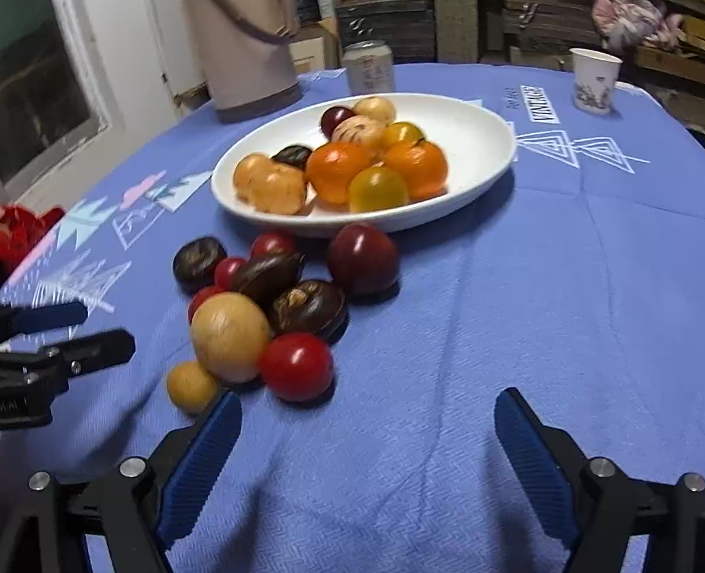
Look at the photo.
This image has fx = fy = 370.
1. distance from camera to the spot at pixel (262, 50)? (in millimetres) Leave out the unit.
468
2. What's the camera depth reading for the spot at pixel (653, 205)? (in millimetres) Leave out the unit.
217
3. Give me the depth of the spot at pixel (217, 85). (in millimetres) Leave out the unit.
508
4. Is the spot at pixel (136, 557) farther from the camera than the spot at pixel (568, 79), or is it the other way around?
spot at pixel (568, 79)
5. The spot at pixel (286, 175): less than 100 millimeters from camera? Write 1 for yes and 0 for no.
0
